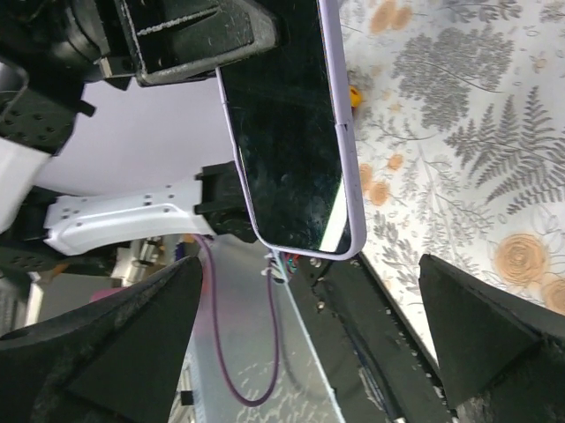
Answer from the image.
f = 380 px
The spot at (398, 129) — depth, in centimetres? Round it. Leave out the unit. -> 42
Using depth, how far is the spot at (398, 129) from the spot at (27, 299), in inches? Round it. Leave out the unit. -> 26
